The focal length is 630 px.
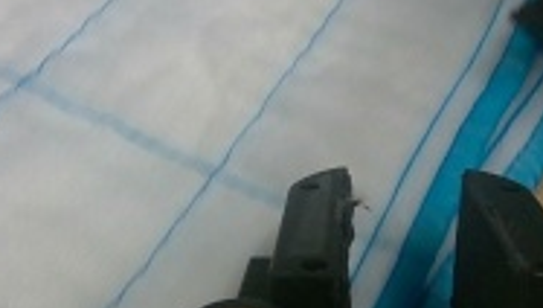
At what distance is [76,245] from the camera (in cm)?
12.3

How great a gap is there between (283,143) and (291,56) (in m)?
0.024

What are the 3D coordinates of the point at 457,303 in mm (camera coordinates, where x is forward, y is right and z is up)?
(90, 28, -22)

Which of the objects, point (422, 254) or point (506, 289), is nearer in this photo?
point (506, 289)

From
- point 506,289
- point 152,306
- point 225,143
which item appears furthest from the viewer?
point 225,143

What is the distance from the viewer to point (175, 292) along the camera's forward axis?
11.0 centimetres

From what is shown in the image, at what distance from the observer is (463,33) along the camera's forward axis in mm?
135

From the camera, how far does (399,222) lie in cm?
11.2

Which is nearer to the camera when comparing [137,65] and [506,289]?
[506,289]

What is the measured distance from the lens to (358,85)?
0.441 feet

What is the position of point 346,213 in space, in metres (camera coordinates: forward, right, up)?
(0.090, 0.011, -0.009)

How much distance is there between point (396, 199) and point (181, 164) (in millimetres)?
45

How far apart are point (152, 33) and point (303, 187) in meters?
0.080

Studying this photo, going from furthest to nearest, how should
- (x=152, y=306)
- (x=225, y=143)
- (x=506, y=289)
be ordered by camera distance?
1. (x=225, y=143)
2. (x=152, y=306)
3. (x=506, y=289)

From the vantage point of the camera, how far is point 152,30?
6.18 inches

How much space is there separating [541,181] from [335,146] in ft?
0.141

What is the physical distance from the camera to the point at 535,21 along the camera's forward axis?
12.0 cm

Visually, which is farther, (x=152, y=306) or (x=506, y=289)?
(x=152, y=306)

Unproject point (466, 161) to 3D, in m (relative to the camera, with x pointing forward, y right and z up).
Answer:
(0.121, 0.038, -0.001)

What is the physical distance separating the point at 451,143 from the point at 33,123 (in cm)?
8.9

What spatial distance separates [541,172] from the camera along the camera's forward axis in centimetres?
12.3

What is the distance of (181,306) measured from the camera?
0.104 metres
